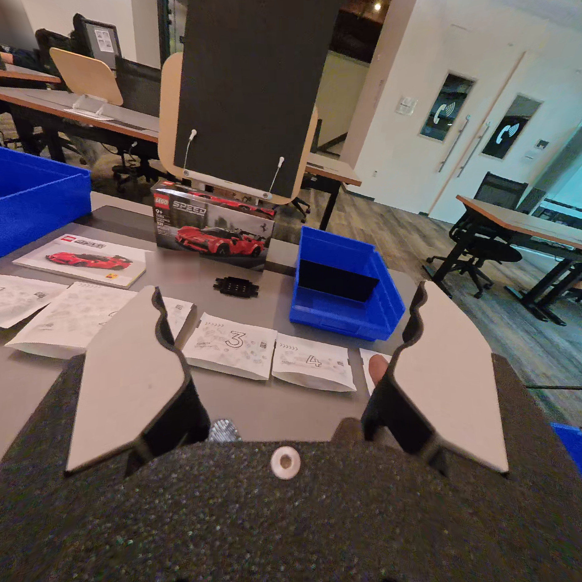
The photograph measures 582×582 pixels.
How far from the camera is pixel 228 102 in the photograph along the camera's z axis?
21.22 inches

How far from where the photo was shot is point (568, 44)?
131.57 inches

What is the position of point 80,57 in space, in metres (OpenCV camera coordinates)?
(-1.215, -1.347, 1.430)

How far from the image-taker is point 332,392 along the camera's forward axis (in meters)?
0.40

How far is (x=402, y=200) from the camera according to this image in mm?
4642

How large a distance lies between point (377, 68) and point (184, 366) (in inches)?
225.66

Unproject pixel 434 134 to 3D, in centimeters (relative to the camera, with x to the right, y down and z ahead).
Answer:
(233.2, -253.5, 403.1)

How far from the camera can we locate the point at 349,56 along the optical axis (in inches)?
185.55

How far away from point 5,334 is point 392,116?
4.99 m

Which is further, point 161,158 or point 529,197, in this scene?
point 529,197

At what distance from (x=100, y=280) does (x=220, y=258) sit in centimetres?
23.9

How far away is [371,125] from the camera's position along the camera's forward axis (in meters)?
4.02

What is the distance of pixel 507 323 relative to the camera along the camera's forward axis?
220.9cm

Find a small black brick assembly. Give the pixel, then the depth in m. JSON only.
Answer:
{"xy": [236, 286], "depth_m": 0.544}

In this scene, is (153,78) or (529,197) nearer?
(153,78)

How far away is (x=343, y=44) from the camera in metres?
4.67

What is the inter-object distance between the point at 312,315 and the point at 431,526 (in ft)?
1.39

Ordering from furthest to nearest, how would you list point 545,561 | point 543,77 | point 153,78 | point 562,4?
point 543,77, point 562,4, point 153,78, point 545,561
